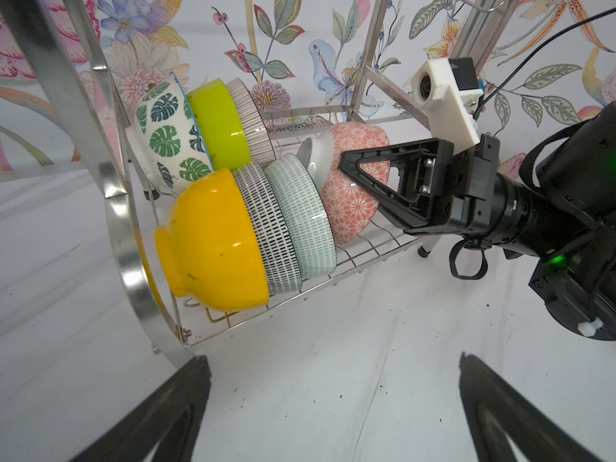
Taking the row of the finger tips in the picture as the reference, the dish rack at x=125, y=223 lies above it.
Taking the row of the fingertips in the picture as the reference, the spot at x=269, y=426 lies below it.
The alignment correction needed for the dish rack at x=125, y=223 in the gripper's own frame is 116 millimetres to the left and 23 millimetres up.
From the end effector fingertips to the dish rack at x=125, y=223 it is 137 millimetres.
